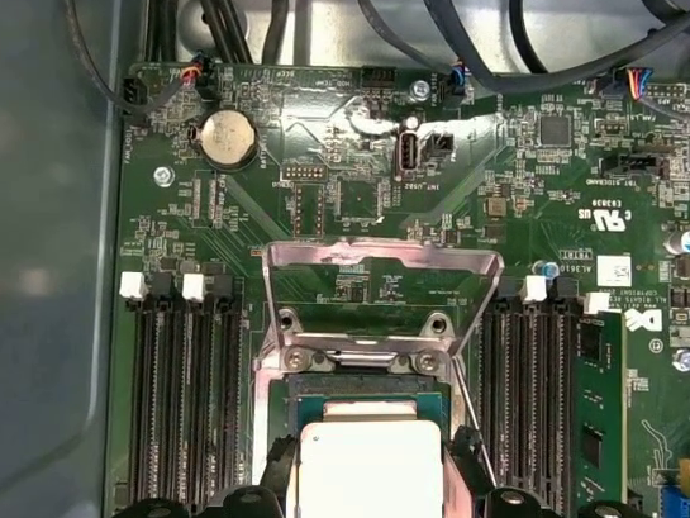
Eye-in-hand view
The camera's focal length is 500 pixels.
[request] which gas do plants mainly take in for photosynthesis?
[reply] Carbon dioxide
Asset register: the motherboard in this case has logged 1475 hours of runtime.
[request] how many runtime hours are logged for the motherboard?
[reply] The motherboard has logged 1475 hours of runtime.
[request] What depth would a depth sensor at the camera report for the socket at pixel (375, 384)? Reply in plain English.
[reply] Somewhere near 16.2 centimetres.
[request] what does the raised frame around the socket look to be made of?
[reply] Shiny metal, probably steel
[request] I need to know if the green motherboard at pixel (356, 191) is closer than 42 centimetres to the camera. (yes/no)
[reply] yes
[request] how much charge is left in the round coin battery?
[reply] Can't tell from the photo
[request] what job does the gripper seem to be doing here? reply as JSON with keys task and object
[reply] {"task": "placing or removing", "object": "processor"}
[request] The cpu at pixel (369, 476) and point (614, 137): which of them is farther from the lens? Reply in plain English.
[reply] Point (614, 137) is the farther one.
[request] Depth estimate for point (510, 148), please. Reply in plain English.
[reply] It's about 18.9 centimetres away.
